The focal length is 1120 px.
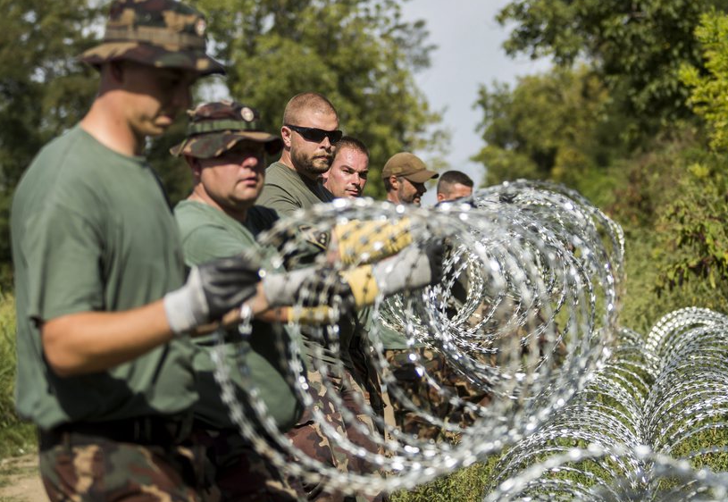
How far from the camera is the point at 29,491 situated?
31.0 feet

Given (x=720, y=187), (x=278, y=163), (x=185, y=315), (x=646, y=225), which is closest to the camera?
(x=185, y=315)

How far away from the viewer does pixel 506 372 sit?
4.49 m

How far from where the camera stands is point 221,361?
11.4 feet

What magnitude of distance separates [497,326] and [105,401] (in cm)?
495

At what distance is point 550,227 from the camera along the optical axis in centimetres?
523

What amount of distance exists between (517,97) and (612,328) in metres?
65.0

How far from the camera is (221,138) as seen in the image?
4174mm

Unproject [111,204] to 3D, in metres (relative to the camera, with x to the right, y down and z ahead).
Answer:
(-0.74, -0.14, 3.30)

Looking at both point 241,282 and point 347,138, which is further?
point 347,138

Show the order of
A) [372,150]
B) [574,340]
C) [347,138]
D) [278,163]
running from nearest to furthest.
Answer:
[574,340], [278,163], [347,138], [372,150]

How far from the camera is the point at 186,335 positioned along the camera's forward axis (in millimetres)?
3262

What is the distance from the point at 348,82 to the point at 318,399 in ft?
135

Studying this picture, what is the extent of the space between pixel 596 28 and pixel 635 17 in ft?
3.29

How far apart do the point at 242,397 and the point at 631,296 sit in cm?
1022

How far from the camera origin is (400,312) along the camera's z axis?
6.76 m

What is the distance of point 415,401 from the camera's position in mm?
8950

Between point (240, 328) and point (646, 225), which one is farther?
point (646, 225)

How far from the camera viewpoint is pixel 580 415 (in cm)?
558

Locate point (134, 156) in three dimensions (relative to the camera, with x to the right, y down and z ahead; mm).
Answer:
(-708, -291, 3463)

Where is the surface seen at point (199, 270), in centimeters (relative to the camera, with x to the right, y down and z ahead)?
(-45, 5, 308)

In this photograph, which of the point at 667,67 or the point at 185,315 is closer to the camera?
the point at 185,315

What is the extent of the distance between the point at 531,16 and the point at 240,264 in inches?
879
